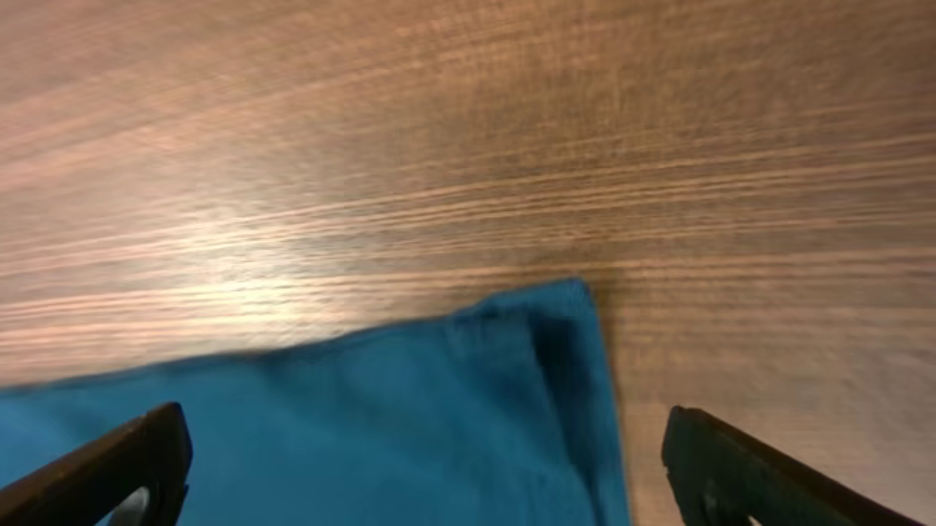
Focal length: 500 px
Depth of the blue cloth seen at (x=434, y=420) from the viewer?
16.3 cm
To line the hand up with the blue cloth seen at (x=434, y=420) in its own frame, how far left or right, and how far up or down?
Left: 0.1 cm; down: 4.8 cm
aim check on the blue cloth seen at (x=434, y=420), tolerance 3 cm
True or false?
False
